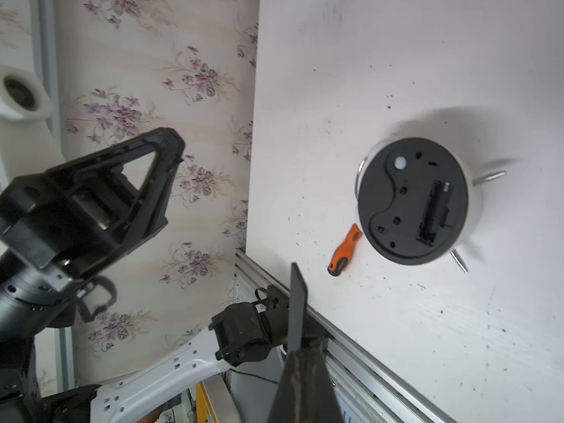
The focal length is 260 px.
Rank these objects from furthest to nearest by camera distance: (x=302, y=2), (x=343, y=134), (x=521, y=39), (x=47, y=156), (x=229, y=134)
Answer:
1. (x=229, y=134)
2. (x=302, y=2)
3. (x=343, y=134)
4. (x=521, y=39)
5. (x=47, y=156)

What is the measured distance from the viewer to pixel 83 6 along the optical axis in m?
0.53

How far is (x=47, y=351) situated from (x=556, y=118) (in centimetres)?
87.7

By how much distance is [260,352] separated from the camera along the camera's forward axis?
1.431 ft

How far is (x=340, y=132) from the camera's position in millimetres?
402

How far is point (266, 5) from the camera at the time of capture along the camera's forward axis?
23.64 inches

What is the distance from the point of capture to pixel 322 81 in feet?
1.44

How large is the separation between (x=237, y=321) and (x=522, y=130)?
430mm

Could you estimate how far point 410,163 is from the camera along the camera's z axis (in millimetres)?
249

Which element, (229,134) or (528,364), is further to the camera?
(229,134)

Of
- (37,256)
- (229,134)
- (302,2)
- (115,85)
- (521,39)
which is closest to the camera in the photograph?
(37,256)

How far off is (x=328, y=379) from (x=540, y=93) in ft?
0.90

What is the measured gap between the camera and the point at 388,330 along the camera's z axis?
328 millimetres

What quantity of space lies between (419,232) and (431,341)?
0.424 ft

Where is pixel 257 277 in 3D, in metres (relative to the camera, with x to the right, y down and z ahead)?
(-0.058, 0.153, 0.645)

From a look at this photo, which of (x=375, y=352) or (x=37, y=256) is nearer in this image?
(x=37, y=256)

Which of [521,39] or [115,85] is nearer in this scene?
[521,39]

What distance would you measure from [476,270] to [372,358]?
0.19 metres

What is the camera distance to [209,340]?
0.43 metres

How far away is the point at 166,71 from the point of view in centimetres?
61.6

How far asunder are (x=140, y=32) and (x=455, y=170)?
25.90 inches

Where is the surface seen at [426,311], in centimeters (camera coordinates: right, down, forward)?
(16.7, 10.7, 28.6)

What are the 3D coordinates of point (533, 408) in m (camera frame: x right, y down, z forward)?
(0.217, 0.158, 0.205)
